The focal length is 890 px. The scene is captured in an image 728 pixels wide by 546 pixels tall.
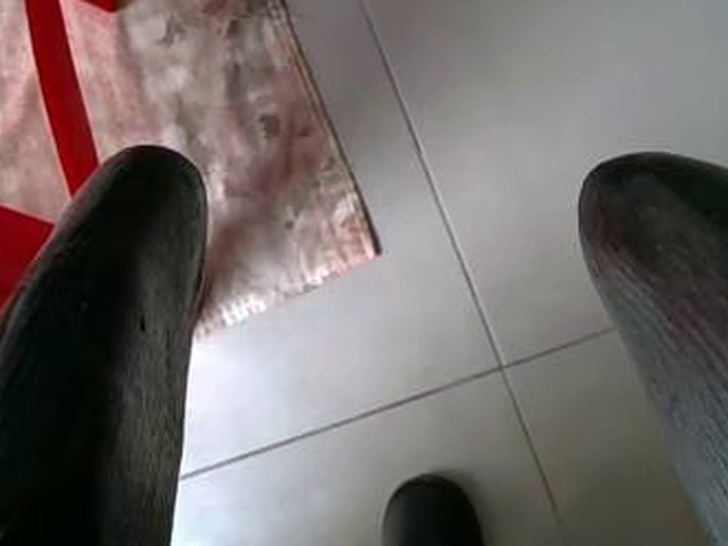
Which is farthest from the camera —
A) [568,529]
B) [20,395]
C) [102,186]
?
[568,529]

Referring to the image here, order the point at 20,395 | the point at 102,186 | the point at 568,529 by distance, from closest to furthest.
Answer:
the point at 20,395 < the point at 102,186 < the point at 568,529

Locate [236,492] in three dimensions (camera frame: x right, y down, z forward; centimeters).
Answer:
(-9.7, 16.5, 69.3)

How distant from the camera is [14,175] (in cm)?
73.2

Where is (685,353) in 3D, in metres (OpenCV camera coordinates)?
(0.028, 0.007, 0.081)

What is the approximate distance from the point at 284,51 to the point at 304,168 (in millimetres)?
98

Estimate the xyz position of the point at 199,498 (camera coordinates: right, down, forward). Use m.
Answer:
(-0.126, 0.171, 0.697)

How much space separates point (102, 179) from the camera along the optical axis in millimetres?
87

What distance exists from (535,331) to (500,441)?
8.3cm

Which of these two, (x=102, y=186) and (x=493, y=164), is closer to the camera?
(x=102, y=186)

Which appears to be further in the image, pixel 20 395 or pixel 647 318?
pixel 647 318

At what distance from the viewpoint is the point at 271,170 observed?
70.2 cm

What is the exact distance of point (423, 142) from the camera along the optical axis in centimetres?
68.8

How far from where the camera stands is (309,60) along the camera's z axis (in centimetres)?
70.4

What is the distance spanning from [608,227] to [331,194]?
0.604 m

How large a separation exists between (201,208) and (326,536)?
61.3cm

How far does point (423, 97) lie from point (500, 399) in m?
0.233

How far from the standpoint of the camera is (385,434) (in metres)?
0.679

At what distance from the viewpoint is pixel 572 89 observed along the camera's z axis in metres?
0.677

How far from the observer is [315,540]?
68.3 centimetres

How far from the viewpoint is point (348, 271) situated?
2.262 ft

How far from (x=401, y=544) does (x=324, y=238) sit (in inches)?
8.91

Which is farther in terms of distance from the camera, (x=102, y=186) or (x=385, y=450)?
(x=385, y=450)
